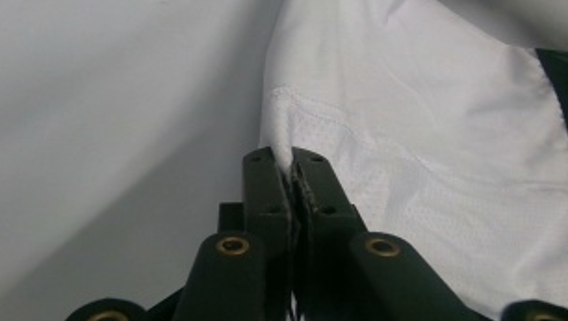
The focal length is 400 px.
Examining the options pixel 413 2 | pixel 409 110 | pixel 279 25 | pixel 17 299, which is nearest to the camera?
pixel 17 299

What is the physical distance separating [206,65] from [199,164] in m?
0.045

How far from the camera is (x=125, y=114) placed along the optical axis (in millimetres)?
134

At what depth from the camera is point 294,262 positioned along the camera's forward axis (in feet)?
0.280

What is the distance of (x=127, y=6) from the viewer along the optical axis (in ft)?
0.502

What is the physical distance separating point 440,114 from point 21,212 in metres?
0.195

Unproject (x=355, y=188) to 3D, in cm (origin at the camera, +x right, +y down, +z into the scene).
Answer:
(2.9, 1.2, 17.2)

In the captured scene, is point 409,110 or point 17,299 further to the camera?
point 409,110

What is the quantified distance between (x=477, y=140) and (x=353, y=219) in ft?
0.579

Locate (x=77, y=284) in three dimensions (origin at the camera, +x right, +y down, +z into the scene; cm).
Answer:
(-5.8, 3.5, 10.8)

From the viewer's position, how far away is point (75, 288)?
0.107 metres

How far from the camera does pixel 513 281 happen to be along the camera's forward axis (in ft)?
0.673

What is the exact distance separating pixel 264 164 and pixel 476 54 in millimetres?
203

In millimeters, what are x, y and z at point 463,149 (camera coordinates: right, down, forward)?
(93, -6, 219)

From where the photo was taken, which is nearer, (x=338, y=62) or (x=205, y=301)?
(x=205, y=301)

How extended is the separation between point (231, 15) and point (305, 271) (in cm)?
13.6

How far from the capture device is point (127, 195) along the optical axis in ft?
0.405

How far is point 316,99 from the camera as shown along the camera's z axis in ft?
0.565

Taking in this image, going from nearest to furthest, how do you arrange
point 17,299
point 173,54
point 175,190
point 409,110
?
1. point 17,299
2. point 175,190
3. point 173,54
4. point 409,110

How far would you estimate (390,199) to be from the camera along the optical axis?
0.181 m

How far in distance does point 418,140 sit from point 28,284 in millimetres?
172

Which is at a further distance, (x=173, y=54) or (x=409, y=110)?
(x=409, y=110)

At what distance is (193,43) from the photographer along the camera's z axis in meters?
0.162
